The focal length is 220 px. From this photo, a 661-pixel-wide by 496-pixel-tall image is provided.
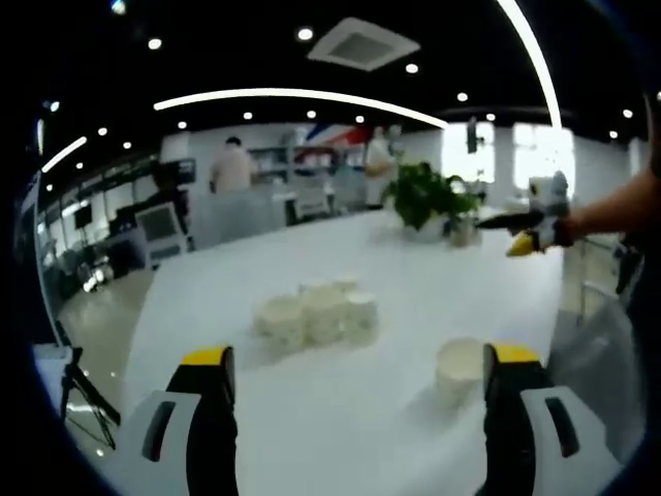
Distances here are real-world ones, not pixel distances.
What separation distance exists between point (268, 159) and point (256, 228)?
4273 mm

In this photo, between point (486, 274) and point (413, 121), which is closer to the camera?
point (486, 274)

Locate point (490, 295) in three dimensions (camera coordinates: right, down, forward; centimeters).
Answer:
(33.7, 10.0, 46.3)

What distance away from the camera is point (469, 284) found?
51.6cm

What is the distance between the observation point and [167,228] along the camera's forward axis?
133.2cm

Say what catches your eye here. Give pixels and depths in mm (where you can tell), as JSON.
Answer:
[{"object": "tripod", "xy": [94, 399]}, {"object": "potted plant", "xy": [423, 191], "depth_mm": 722}, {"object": "white table", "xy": [207, 301], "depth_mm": 483}, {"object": "single white cup", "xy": [458, 369], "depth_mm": 199}]

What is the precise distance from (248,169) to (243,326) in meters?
2.173

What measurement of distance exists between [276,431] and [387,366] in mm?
193

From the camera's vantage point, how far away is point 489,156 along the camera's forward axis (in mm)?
4363

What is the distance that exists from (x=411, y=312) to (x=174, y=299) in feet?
2.136

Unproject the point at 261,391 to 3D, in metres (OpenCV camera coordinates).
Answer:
(-0.135, 0.202, 0.259)

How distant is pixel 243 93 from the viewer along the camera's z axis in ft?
7.989

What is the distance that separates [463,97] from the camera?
289.4 centimetres

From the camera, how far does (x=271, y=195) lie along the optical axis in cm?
108.8

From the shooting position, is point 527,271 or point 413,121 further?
point 413,121

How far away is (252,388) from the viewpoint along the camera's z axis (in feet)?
0.859

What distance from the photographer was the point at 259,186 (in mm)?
1050

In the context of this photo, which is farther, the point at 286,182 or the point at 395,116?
the point at 395,116
